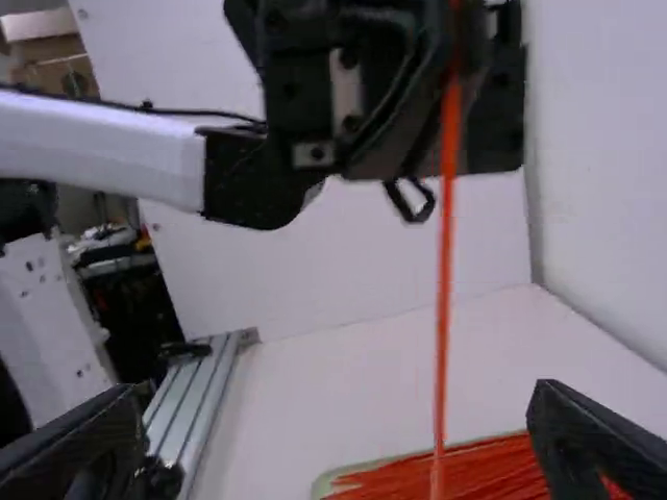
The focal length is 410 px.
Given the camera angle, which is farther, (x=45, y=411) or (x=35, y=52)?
(x=35, y=52)

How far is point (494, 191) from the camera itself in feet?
2.741

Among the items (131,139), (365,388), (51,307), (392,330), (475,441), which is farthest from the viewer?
(392,330)

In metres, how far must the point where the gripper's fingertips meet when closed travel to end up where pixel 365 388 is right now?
0.607

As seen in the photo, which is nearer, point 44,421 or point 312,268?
point 44,421

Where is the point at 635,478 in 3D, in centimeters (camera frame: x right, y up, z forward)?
(4.7, -3.5, 6.3)

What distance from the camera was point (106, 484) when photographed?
0.269 ft

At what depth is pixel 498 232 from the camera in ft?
2.821

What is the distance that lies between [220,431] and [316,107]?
61.1cm

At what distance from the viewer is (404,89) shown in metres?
0.138

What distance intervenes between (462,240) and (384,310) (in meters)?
0.224

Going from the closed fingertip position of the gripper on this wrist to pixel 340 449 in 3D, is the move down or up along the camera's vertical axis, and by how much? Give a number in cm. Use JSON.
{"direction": "down", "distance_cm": 23.1}

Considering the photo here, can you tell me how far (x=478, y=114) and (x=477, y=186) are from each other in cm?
71.5

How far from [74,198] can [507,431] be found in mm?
1971

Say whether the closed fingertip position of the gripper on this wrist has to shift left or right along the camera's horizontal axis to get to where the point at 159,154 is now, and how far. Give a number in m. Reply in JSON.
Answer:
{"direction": "left", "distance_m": 0.108}

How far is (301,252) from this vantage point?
2.777ft

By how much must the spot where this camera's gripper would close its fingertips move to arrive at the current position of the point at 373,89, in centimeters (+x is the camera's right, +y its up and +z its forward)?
(1.3, 9.4, 5.1)

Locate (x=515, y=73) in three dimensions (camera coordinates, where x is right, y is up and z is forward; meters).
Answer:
(0.072, 0.072, 0.162)

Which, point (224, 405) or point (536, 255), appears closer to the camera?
point (224, 405)

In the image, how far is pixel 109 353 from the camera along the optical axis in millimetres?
1806

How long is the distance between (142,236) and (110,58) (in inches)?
42.76

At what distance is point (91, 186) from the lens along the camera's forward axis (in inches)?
10.62

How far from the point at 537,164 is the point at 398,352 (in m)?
0.473

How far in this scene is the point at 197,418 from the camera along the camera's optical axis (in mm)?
630

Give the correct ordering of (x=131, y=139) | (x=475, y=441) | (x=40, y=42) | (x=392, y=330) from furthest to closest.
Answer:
(x=40, y=42) → (x=392, y=330) → (x=475, y=441) → (x=131, y=139)

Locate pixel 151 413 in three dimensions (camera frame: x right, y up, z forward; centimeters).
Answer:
(-30.0, -25.9, 66.3)

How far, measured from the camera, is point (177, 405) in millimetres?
672
